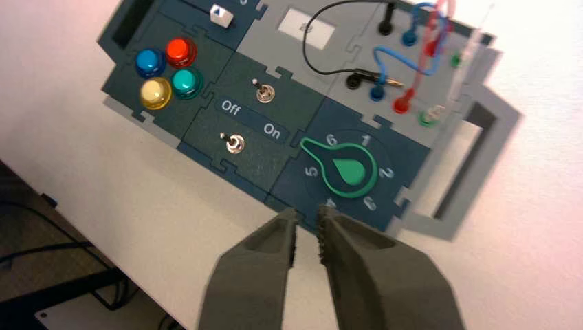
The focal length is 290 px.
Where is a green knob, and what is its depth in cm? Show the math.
Location: (350, 172)
Edge pixels: (322, 174), (363, 147)
Apparent span = √((363 - 322)² + (174 - 147)²) = 49 px
Actual span ≈ 3.8 cm
Distance = focal length × actual span / apparent span = 290 × 3.8 / 49 = 22.5 cm
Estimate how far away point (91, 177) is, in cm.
38.6
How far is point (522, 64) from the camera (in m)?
0.26
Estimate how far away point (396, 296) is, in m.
0.07
